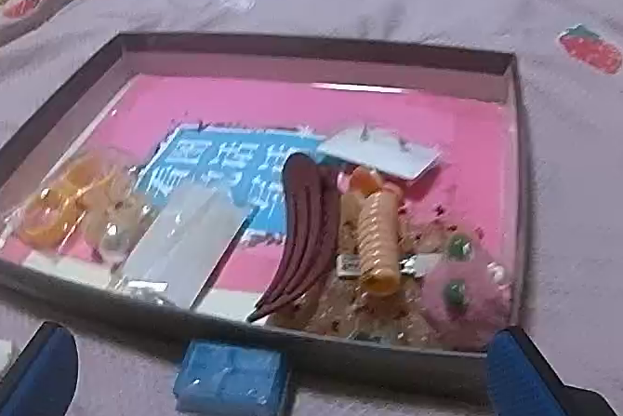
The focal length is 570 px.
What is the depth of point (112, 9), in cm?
53.0
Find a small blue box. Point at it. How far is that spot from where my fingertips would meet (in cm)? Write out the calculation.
Where the fingertips would meet: at (286, 338), depth ≈ 12.9 cm
Small blue box: at (237, 385), depth ≈ 21.4 cm
Forward = object depth - fingertip depth = 21.4 - 12.9 = 8.5 cm
Right of the fingertips ≈ -1.8 cm
Down from the fingertips ≈ 4.4 cm
Distance = sqrt(forward^2 + right^2 + down^2) = sqrt(8.5^2 + (-1.8)^2 + 4.4^2) = 9.7 cm
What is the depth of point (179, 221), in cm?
29.4
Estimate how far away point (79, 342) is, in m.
0.263
